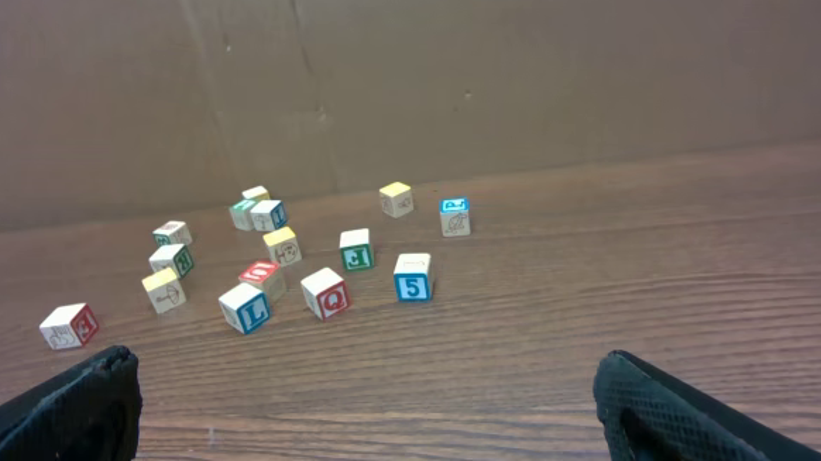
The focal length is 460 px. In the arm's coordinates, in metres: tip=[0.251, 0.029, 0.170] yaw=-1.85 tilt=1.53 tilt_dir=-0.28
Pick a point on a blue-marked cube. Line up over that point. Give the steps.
Blue-marked cube: pixel (412, 278)
Going straight down, the gripper lands: below the picture
Gap right in the picture ~ 0.000 m
Gap up in the picture ~ 0.256 m
Picture right, in the arm's axes = (cos(yaw), sin(yaw)) = (cos(-1.85), sin(-1.85)) = (-0.276, -0.961)
Picture up, in the arm's axes = (-sin(yaw), cos(yaw)) = (0.961, -0.276)
Move = gap right * picture right + gap up * picture up = 0.000 * (-0.276, -0.961) + 0.256 * (0.961, -0.276) = (0.246, -0.071) m
Target = tip + move = (0.251, 0.029) + (0.246, -0.071) = (0.497, -0.042) m
Distance to move = sqrt(0.246**2 + (-0.071)**2) = 0.256 m
Lined up already (within 0.02 m)? 0.256 >= 0.02, so no
